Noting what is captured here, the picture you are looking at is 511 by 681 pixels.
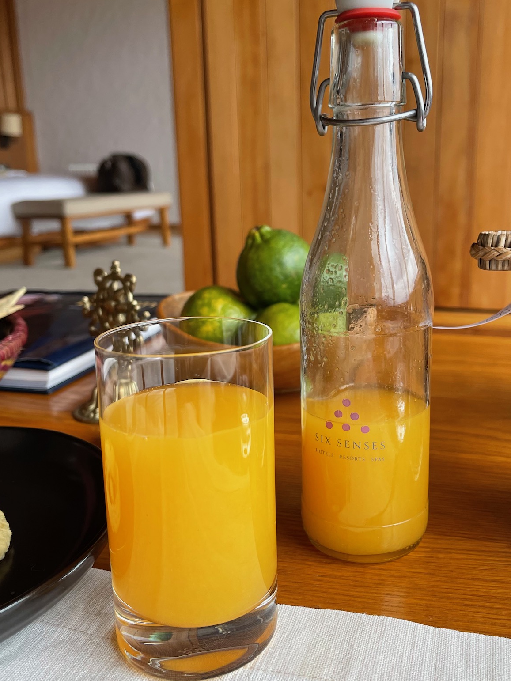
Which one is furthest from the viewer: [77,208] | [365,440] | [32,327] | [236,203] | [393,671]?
[77,208]

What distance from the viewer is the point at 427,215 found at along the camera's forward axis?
1.56 meters

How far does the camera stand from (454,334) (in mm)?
1109

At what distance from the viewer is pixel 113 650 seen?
0.40 m

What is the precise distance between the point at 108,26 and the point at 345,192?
8.06 m

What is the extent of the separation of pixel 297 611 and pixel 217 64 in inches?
57.4

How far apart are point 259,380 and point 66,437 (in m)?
0.29

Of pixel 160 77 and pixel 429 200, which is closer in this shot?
pixel 429 200

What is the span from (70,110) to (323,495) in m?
8.38

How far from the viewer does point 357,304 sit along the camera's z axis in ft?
1.61

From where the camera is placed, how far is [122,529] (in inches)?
15.3

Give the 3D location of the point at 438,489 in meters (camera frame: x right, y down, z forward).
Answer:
(0.16, 0.13, 0.57)

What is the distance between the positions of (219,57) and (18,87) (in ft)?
24.1

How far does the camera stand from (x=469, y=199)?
1509 millimetres

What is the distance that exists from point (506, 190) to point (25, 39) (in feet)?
26.2

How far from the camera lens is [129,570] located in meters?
0.38

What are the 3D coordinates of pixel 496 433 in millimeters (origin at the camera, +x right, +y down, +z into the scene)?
(247, 95, 680)

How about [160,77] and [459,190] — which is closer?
[459,190]

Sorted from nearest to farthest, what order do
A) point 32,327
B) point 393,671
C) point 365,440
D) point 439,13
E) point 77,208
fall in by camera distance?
point 393,671 → point 365,440 → point 32,327 → point 439,13 → point 77,208

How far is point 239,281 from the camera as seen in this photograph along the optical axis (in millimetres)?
885

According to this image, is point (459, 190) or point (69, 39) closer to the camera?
point (459, 190)

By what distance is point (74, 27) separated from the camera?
7.74m

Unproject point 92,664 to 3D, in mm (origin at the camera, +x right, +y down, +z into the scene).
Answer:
(-93, 185, 388)
